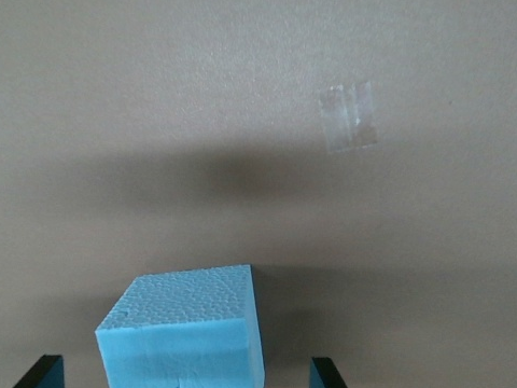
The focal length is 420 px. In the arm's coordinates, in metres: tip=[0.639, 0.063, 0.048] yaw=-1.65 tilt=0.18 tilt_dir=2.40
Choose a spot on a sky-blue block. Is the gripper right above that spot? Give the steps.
Sky-blue block: pixel (179, 340)
Going straight down, the gripper lands at: (188, 365)
Error right in the image ≈ -0.001 m
Error up in the image ≈ 0.018 m
Image right, in the arm's axes = (cos(yaw), sin(yaw)) = (cos(-1.65), sin(-1.65)) = (-0.079, -0.997)
Image up, in the arm's axes = (-sin(yaw), cos(yaw)) = (0.997, -0.079)
Move = error right × image right + error up × image up = -0.001 × (-0.079, -0.997) + 0.018 × (0.997, -0.079) = (0.018, 0.000) m
Goal = tip + move = (0.639, 0.063) + (0.018, 0.000) = (0.657, 0.063) m
Distance to move = √(0.018² + 0.000²) = 0.018 m
Lined up (within 0.02 m)? 0.018 < 0.02, so yes
